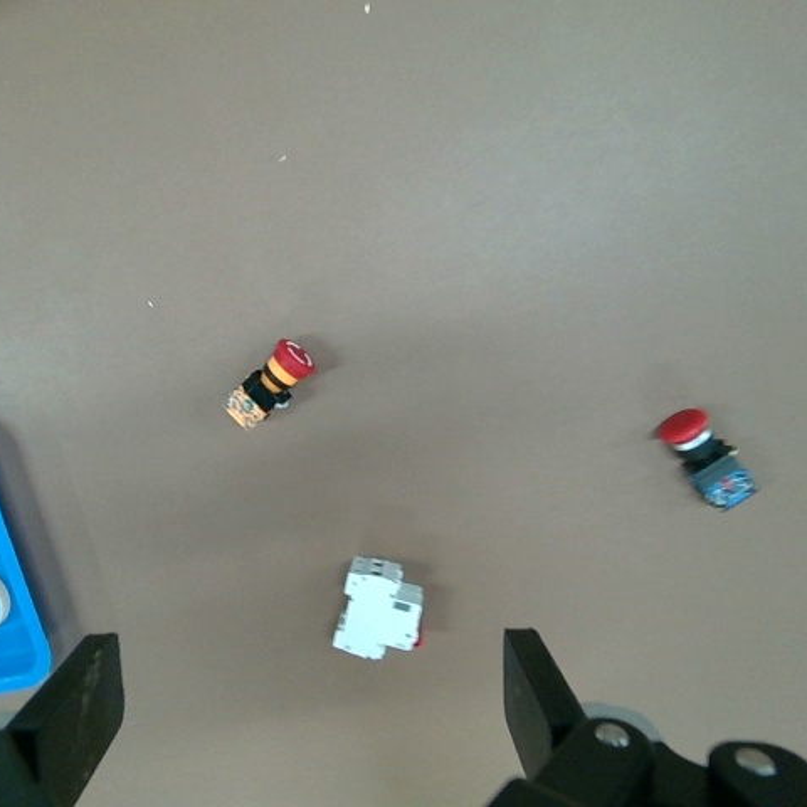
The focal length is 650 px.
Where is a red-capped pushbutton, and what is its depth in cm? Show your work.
Location: (690, 424)
Opposite edges: (662, 437), (706, 417)
Span in pixels = sqrt((706 - 662)^2 + (437 - 417)^2) = 48 px
Real span: about 3.5 cm
Depth = focal length * real span / span in pixels = 650 * 3.5 / 48 = 47.4 cm
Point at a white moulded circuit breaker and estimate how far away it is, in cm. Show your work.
Location: (382, 614)
Opposite edges: (372, 657), (392, 562)
Span in pixels = sqrt((392 - 372)^2 + (657 - 562)^2) = 97 px
Real span: about 8.3 cm
Depth = focal length * real span / span in pixels = 650 * 8.3 / 97 = 55.6 cm
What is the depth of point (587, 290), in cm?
51.1
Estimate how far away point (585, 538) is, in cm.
55.2
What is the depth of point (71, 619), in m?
0.635
